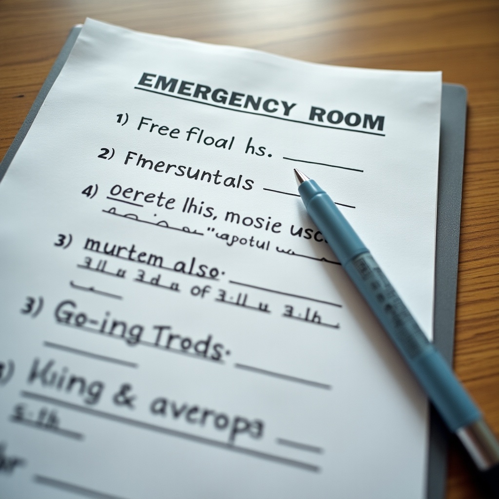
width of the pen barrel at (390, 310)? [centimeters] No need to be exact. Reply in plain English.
I'd say 1 centimetre.

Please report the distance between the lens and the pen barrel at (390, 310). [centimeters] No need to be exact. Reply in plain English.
Depth: 25 centimetres.

